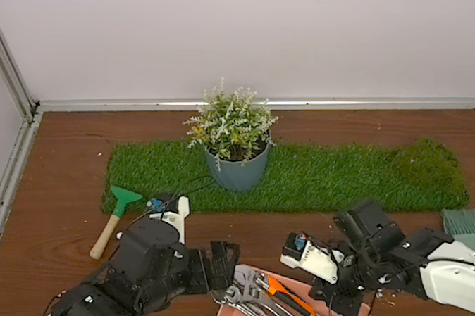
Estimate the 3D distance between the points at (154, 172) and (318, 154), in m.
0.358
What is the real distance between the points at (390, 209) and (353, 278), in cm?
34.2
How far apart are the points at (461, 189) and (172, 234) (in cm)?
67.2
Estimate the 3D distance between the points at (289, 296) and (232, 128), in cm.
31.7
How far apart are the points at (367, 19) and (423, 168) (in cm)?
33.4
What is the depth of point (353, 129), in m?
1.179
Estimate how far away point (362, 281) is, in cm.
72.6
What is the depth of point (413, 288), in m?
0.629
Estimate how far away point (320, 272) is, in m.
0.766
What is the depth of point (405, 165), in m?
1.051
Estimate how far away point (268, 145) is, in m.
0.982
